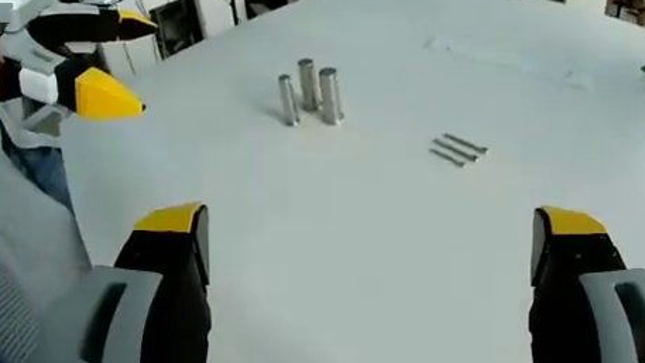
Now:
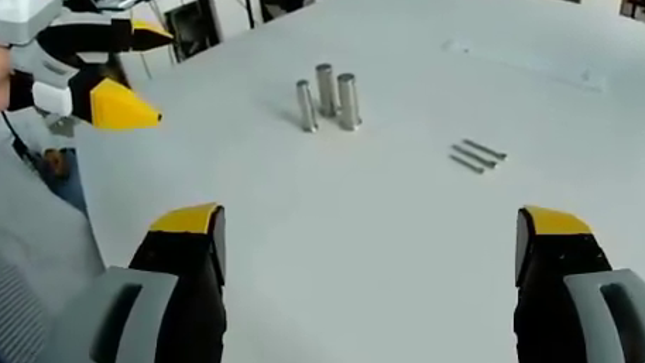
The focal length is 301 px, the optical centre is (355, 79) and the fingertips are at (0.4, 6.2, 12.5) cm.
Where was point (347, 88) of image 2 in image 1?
[329, 82]
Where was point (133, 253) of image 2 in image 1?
[118, 252]
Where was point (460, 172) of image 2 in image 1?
[442, 167]
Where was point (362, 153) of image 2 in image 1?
[344, 147]
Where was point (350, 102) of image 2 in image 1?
[332, 96]
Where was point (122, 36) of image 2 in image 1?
[109, 25]
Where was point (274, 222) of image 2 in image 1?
[258, 216]
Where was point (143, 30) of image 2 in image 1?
[130, 19]
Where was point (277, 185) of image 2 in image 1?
[261, 179]
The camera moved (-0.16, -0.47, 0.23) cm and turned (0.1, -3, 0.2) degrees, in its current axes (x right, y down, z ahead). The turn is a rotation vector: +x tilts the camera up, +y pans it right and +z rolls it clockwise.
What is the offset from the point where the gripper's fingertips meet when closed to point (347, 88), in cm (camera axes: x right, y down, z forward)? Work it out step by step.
Match in image 1: (329, 82)
Lens distortion: small
With the camera's turn undone = (329, 82) rotated by (-0.1, 3, -0.2) degrees = (345, 83)
Parallax in y = 83 − 88 = -5 px, too small to triangulate
Depth by eye ≈ 31.9 cm
Right of the camera = (x − centre x) × depth / focal length = (347 − 355) × 31.9 / 301 = -0.8 cm
Down from the camera = (y − centre y) × depth / focal length = (88 − 79) × 31.9 / 301 = 1.0 cm
From the fingertips = (right, down, depth) − fingertips = (-0.8, 1.0, 31.9) − (0.4, 6.2, 12.5) = (-1.2, -5.2, 19.4) cm
Between the fingers? no
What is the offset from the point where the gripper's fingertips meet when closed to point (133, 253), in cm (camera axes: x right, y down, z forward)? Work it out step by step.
Match in image 1: (118, 252)
Lens distortion: too large to triangulate
Depth by eye ≈ 18.7 cm
Right of the camera ≈ -20.8 cm
Down from the camera ≈ 16.3 cm
From the fingertips = (right, down, depth) − fingertips = (-20.8, 16.3, 18.7) − (0.4, 6.2, 12.5) = (-21.2, 10.1, 6.2) cm
Between the fingers? no
